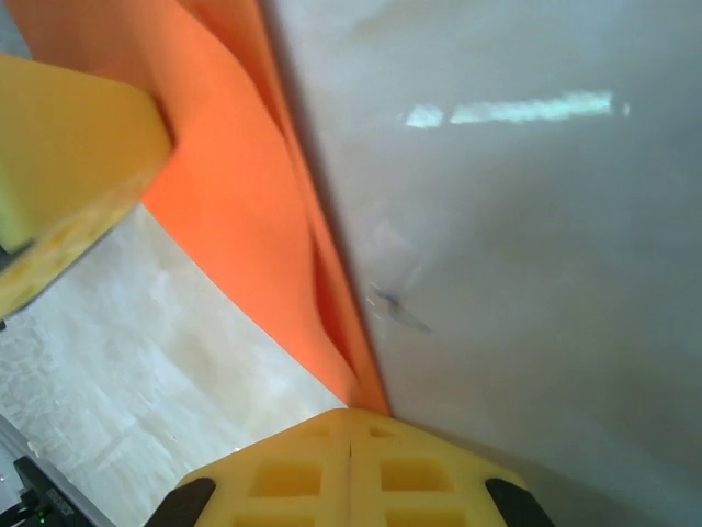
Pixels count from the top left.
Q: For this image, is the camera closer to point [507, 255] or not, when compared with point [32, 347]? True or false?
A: true
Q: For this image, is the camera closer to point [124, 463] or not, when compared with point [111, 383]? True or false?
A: false
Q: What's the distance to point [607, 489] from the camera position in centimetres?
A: 6.3cm
